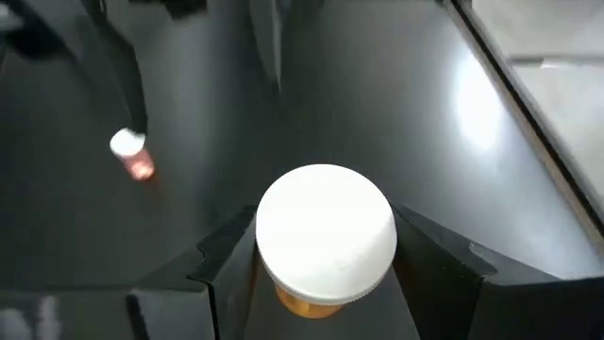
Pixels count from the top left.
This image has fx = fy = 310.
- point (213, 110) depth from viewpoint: 39.8 centimetres
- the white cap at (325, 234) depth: 9.1 centimetres
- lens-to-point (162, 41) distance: 44.1 centimetres
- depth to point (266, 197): 9.7 centimetres
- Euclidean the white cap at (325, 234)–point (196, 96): 36.2 centimetres
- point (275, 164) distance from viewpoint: 37.6 centimetres
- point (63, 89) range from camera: 37.6 centimetres
